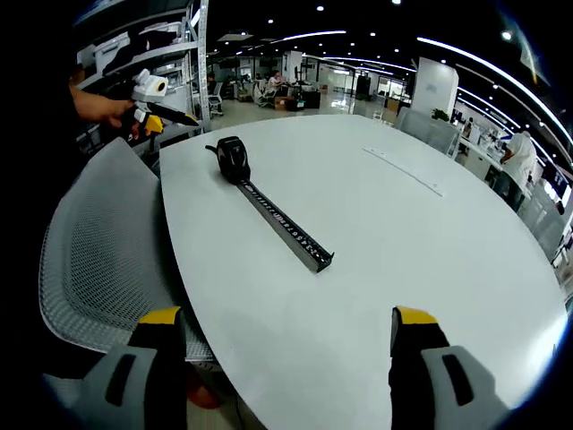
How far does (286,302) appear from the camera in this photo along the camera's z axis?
0.201 meters

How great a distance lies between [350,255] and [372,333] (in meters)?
0.113

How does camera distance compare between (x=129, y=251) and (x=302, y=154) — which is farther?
(x=302, y=154)

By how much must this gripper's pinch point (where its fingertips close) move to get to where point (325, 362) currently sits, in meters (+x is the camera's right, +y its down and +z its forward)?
(0.032, 0.082, 0.026)

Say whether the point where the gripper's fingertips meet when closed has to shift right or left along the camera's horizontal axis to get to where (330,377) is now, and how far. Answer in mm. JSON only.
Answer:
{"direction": "right", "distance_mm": 37}

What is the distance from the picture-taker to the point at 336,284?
220mm

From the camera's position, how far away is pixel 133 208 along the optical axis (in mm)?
234

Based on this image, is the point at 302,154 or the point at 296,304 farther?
the point at 302,154

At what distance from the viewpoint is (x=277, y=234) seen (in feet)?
0.897

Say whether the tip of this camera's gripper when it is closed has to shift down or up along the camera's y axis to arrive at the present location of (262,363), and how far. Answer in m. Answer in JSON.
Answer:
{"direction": "down", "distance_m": 0.079}

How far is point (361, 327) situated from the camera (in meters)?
0.178

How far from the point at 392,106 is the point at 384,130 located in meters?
5.635

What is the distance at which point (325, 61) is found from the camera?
4.170 metres

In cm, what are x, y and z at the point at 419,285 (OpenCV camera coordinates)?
(18.7, 9.2, 21.4)

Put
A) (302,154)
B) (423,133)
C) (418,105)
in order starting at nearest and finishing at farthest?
(302,154), (423,133), (418,105)

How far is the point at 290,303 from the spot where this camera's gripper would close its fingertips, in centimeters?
8.1

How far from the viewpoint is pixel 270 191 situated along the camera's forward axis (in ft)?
1.155

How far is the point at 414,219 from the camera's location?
31.6cm

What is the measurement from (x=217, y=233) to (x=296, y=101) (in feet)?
15.958

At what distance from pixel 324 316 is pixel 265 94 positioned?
5372 mm

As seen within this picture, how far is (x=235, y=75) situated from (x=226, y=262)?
6.658m

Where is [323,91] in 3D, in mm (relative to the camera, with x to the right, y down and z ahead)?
(1016, -3876, 4626)

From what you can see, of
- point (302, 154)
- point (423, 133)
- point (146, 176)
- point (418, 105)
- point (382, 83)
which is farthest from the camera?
point (382, 83)

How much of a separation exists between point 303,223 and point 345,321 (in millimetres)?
159

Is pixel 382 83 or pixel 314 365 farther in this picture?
pixel 382 83

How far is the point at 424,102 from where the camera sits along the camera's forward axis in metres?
3.526

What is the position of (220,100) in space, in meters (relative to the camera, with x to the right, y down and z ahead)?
(-1.670, -2.927, 3.686)
